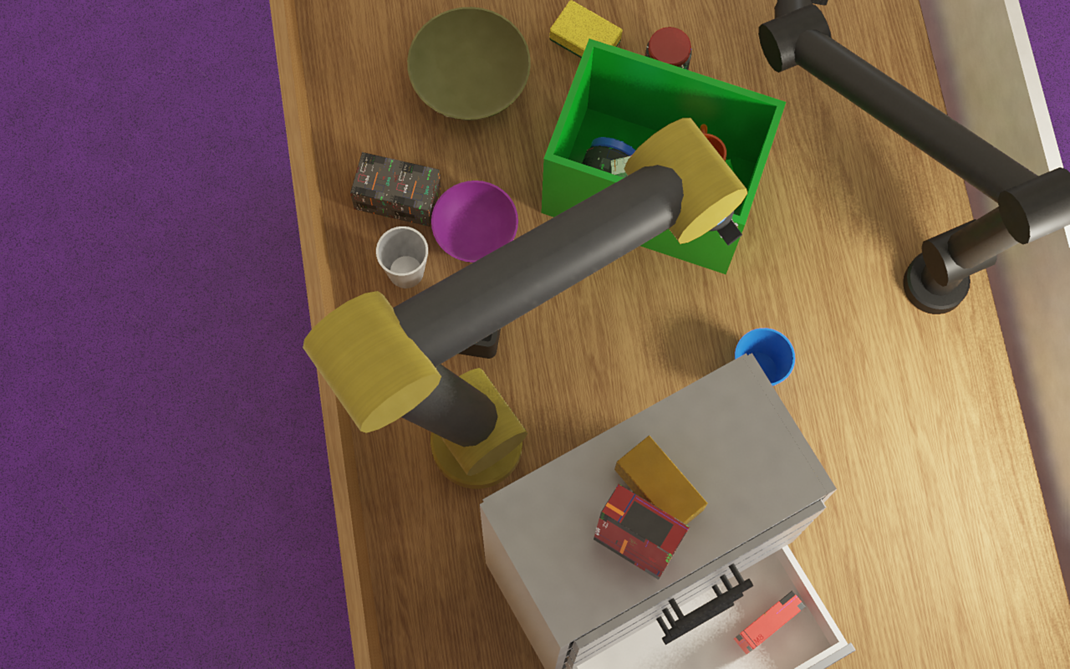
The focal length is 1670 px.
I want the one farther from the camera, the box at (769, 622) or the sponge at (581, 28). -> The sponge sits farther back.
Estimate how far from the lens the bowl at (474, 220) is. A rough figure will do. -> Looks like 2.6 meters.
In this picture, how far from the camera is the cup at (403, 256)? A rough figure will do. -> I'd estimate 2.6 meters.
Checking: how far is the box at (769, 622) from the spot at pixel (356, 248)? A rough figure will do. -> I get 0.8 meters.
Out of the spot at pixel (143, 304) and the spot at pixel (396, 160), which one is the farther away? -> The spot at pixel (143, 304) is deeper.
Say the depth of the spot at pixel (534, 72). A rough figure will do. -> About 2.7 meters.
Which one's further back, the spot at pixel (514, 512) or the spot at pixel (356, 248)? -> That's the spot at pixel (356, 248).
